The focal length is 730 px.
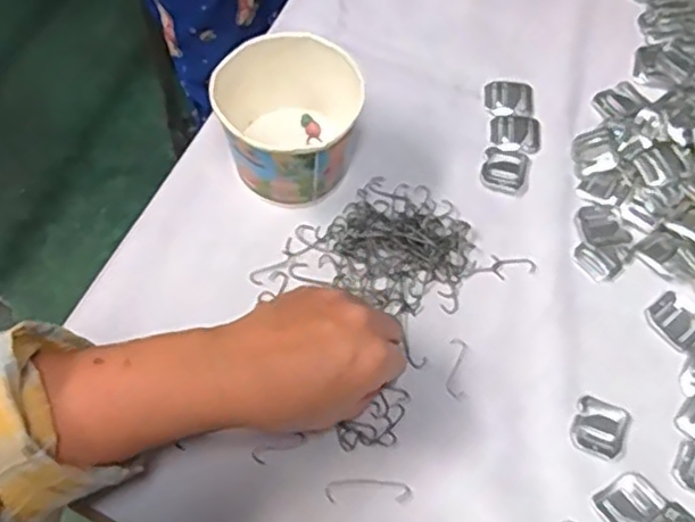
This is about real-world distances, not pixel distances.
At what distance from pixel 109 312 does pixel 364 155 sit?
0.206 m

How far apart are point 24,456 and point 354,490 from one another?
0.186 meters

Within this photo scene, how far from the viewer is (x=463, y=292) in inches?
19.05

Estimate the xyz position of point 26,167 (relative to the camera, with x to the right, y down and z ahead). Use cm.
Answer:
(-62.1, -17.8, 142.9)

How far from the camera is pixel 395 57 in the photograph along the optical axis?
0.577 meters

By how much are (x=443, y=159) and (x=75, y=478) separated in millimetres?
327

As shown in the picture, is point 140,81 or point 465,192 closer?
point 465,192

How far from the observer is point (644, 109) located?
541 mm

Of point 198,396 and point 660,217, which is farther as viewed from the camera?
point 660,217

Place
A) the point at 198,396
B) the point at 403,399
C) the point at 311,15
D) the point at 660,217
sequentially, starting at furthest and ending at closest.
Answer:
the point at 311,15 → the point at 660,217 → the point at 403,399 → the point at 198,396

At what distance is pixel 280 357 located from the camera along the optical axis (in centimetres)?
36.1

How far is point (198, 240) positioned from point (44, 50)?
130.3cm

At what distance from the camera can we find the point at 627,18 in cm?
59.5

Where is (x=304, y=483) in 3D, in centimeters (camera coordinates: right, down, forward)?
(-2.5, 13.1, 42.0)

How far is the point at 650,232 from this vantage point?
19.70 inches

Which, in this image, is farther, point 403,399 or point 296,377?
point 403,399

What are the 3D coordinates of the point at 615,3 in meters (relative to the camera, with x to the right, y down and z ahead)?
(0.213, -0.202, 0.603)

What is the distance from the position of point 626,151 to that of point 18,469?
432mm

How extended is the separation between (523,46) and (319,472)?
14.30 inches

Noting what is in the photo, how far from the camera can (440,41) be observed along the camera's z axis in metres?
0.586

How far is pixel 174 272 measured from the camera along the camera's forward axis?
1.597ft

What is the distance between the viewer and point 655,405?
0.450m

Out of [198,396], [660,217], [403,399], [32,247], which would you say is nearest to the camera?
[198,396]
